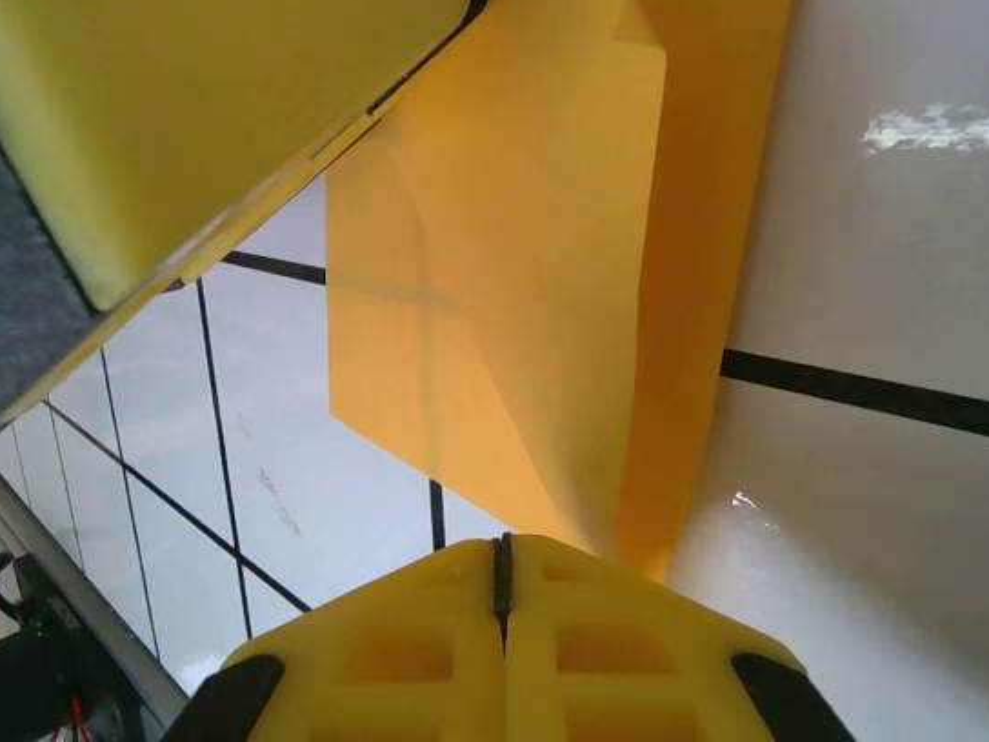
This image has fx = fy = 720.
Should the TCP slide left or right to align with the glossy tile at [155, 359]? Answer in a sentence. In this image, the glossy tile at [155, 359] sits on the gripper's left.
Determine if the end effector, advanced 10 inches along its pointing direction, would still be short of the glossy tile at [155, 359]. no
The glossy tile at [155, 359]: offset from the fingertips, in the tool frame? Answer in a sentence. The hand-frame displacement from the fingertips to the glossy tile at [155, 359] is 4.6 inches to the left, 2.0 inches down and 5.7 inches forward.
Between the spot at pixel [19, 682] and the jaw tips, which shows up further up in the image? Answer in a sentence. The jaw tips are further up in the image.
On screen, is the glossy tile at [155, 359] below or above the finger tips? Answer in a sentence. The glossy tile at [155, 359] appears above the finger tips in the picture.
